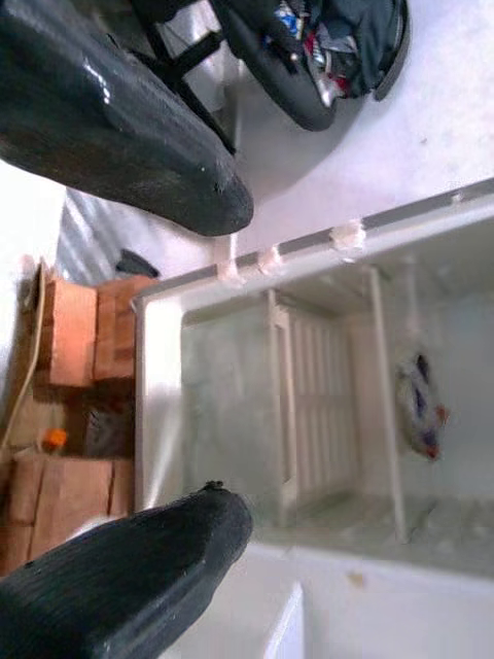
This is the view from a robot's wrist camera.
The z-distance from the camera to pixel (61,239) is 893 mm.
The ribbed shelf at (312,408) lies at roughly 689 mm from the camera.
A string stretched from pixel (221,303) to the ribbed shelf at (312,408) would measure 241 mm.
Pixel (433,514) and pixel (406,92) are 976 mm apart.
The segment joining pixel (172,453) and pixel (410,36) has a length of 1163 mm.
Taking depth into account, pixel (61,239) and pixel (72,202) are 97 mm apart.
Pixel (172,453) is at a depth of 738 mm.
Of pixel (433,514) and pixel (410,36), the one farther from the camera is pixel (410,36).
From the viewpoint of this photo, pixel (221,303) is 745 mm away.
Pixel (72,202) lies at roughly 927 mm from the camera.
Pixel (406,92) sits 1042 mm from the camera.
